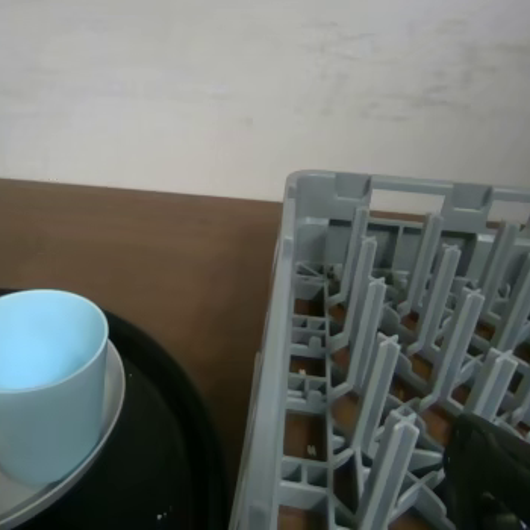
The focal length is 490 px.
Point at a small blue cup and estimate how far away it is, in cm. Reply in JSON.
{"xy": [28, 346], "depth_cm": 27.8}
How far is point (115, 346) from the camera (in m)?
0.353
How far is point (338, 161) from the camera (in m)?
0.588
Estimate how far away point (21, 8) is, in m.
0.570
